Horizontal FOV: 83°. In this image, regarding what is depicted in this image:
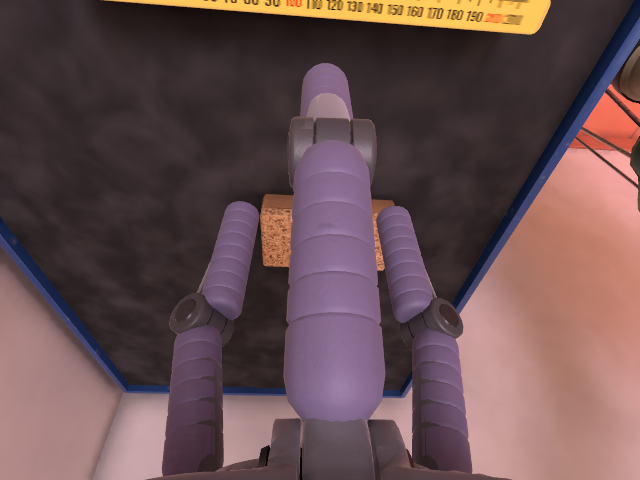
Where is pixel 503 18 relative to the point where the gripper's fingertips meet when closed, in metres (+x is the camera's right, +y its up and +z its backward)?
(0.090, 0.093, -0.048)

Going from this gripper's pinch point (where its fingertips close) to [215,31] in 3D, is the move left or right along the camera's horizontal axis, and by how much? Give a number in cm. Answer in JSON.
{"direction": "left", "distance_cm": 6.1}

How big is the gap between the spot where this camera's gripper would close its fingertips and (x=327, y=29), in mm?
135

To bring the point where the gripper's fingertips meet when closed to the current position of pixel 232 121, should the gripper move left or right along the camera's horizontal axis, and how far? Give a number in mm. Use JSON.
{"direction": "left", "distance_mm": 61}

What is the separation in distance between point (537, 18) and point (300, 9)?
0.12 m

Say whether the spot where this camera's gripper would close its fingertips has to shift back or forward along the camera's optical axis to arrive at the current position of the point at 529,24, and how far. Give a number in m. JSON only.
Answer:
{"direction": "forward", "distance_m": 0.050}

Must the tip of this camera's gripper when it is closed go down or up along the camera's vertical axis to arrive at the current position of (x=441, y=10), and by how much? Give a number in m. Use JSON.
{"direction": "up", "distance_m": 0.096}

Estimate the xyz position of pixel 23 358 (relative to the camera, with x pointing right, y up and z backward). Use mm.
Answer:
(-313, -125, -383)

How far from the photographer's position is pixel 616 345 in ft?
2.45

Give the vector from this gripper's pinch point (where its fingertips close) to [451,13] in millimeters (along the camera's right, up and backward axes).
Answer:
(64, 95, -46)

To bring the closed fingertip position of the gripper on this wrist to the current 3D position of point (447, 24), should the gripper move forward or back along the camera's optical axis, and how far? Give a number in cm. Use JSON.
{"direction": "forward", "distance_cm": 5.0}

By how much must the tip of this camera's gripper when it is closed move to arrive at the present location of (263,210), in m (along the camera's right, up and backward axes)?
(-0.044, 0.008, -0.155)

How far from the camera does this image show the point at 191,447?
0.08 meters

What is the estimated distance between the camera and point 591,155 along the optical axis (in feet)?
4.16

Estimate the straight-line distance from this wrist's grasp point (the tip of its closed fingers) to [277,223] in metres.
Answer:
0.16

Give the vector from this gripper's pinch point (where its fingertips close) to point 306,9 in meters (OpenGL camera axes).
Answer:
(-0.007, 0.096, -0.045)

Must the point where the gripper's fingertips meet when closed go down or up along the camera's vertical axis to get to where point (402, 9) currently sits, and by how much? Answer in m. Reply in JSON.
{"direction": "up", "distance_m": 0.096}

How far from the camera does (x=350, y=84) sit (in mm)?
235
